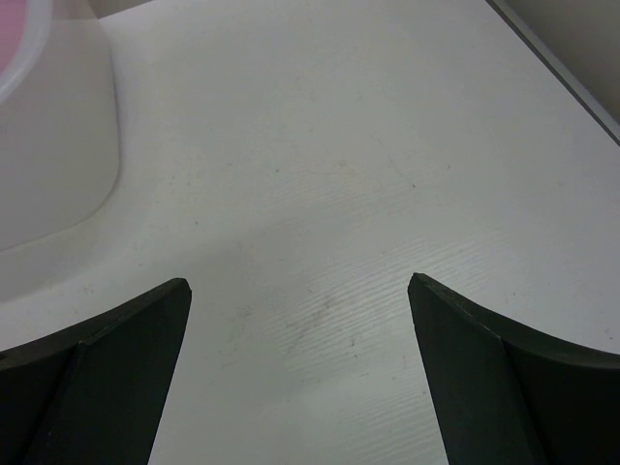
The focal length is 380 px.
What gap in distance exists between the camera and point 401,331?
0.283 m

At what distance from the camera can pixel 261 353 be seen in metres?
0.289

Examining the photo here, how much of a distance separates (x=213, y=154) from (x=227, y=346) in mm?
185

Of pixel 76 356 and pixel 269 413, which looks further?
pixel 269 413

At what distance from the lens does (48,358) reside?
7.3cm

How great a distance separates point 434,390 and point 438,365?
1.0 centimetres

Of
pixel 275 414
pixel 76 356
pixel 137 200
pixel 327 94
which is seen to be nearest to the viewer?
pixel 76 356

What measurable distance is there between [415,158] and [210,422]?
0.894 ft

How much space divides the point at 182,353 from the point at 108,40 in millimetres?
401

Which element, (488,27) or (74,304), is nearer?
(74,304)

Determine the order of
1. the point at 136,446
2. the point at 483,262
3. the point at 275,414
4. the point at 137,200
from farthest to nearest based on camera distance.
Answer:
the point at 137,200
the point at 483,262
the point at 275,414
the point at 136,446

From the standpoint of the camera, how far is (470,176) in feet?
1.085

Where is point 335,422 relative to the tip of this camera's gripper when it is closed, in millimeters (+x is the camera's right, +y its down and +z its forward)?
(22, 110, 114)

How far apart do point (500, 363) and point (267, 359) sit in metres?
0.231

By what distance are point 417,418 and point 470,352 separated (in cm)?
19.4

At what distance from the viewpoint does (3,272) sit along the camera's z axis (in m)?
0.345

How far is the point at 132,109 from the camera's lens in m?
0.412

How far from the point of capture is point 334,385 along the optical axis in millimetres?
273

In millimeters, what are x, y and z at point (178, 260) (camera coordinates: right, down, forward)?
(-115, 21, 330)

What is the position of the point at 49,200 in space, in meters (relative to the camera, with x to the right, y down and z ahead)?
(-0.218, -0.029, 0.314)

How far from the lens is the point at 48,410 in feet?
0.231

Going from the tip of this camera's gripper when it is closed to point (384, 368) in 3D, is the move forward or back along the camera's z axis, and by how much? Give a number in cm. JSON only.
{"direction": "forward", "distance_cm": 12.5}

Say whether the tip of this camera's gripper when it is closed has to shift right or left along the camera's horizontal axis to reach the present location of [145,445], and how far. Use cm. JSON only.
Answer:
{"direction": "left", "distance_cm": 4.3}

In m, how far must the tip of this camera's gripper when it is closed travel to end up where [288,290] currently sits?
0.160

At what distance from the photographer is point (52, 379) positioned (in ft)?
0.234

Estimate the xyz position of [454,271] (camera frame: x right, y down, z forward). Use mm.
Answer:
(111, 28, 297)

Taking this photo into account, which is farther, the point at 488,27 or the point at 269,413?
the point at 488,27
